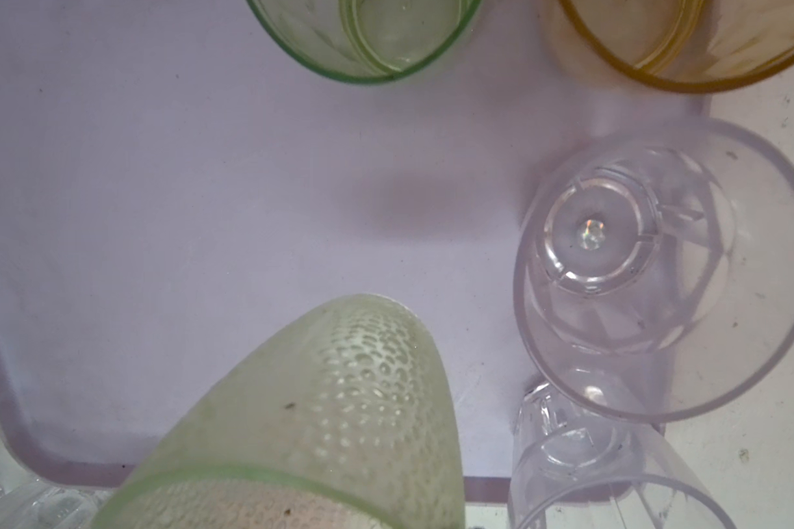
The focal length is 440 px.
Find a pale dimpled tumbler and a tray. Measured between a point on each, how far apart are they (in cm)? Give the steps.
Pale dimpled tumbler: at (340, 433), depth ≈ 7.8 cm
Tray: at (158, 190), depth ≈ 21.8 cm
Offset across the image ≈ 14.7 cm
Depth offset = 21.8 - 7.8 = 14.0 cm
Straight-line distance = √(offset across the image² + depth offset²) = √(14.7² + 14.0²) = 20.3 cm
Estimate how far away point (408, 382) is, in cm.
10.1
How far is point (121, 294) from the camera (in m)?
0.237
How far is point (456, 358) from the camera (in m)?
0.234
